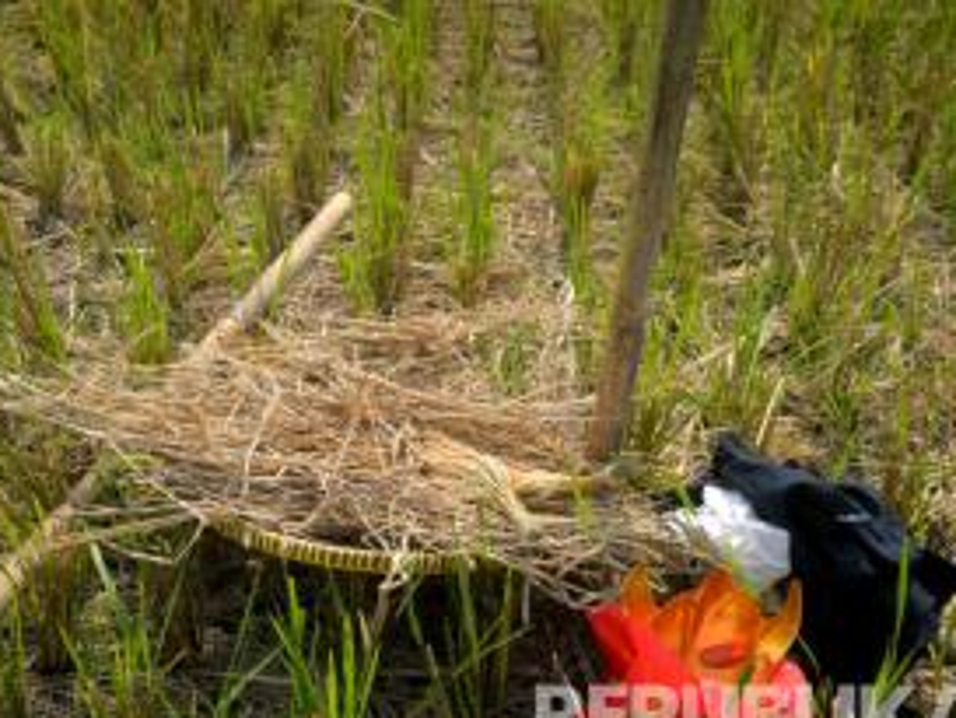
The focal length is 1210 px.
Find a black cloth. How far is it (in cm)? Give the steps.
Pixel: (845, 565)
Endpoints: (730, 436), (919, 649)
Size in the image = √((919 - 730)² + (649 - 436)²) = 285 px
Actual size ≈ 30.9 cm
Depth = focal length × actual size / size in the image = 1210 × 30.9 / 285 = 131.2 cm
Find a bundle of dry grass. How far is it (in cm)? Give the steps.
Pixel: (369, 450)
Endpoints: (12, 387), (684, 548)
Size in the image = √((684 - 12)² + (548 - 387)²) = 691 px
Actual size ≈ 83.9 cm
Depth = focal length × actual size / size in the image = 1210 × 83.9 / 691 = 146.9 cm
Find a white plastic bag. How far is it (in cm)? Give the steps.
Pixel: (737, 537)
Endpoints: (681, 509), (789, 572)
Size in the image = √((789 - 681)² + (572 - 509)²) = 125 px
Actual size ≈ 13.8 cm
Depth = focal length × actual size / size in the image = 1210 × 13.8 / 125 = 133.6 cm
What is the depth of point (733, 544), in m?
1.33
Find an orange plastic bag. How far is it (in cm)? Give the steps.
Pixel: (698, 688)
Endpoints: (586, 709), (807, 684)
Size in the image = √((807 - 586)² + (709 - 684)²) = 222 px
Actual size ≈ 23.2 cm
Depth = focal length × actual size / size in the image = 1210 × 23.2 / 222 = 126.5 cm
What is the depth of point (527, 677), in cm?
143.5
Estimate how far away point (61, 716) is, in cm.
139.7
